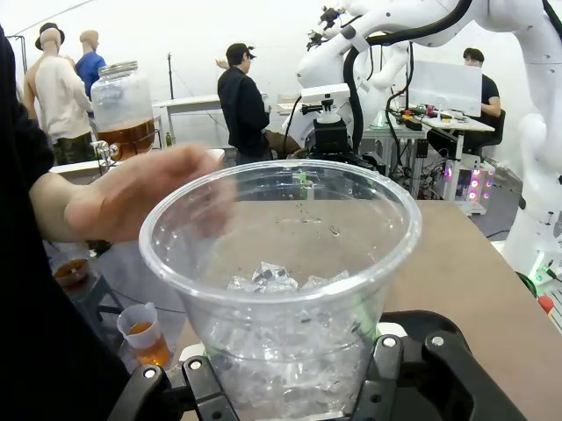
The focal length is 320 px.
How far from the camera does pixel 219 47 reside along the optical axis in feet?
10.236

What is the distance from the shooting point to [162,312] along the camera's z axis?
1.607m

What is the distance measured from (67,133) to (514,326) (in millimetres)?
2296

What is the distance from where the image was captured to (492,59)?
2.868m

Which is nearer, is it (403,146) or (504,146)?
(403,146)

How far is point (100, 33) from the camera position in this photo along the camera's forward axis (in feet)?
9.262

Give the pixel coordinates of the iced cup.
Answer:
(281, 290)

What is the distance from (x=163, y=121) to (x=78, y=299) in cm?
266.2

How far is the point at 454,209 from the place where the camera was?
73.8 cm

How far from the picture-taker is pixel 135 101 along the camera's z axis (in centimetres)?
68.6

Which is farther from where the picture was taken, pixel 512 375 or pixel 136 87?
pixel 136 87

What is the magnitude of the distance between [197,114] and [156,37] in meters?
1.097

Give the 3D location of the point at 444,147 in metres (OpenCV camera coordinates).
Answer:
(1.399, -0.724, 2.551)

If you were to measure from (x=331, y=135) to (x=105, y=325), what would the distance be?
1.579 metres

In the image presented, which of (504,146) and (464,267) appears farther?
(504,146)

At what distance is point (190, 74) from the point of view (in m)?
3.264

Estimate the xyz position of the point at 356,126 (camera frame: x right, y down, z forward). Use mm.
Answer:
(126, -189, 558)

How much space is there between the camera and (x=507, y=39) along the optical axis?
101.32 inches
